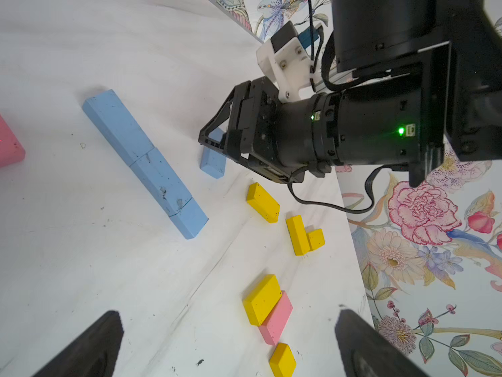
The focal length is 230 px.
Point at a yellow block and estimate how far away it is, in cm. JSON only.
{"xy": [261, 301], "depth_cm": 27.9}
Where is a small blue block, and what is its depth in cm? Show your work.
Pixel: (190, 220)
Edge pixels: (178, 229), (202, 210)
Size in the image = √((202 − 178)² + (229 − 210)²) = 31 px
Real size ≈ 3.1 cm
Depth = focal length × real size ÷ size in the image = 230 × 3.1 ÷ 31 = 23.0 cm
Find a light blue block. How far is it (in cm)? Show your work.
Pixel: (109, 115)
Edge pixels: (103, 136), (131, 115)
Size in the image = √((131 − 103)² + (136 − 115)²) = 35 px
Real size ≈ 3.0 cm
Depth = focal length × real size ÷ size in the image = 230 × 3.0 ÷ 35 = 19.7 cm
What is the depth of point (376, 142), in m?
0.14
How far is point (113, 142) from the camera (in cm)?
20.4
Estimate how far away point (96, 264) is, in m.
0.18
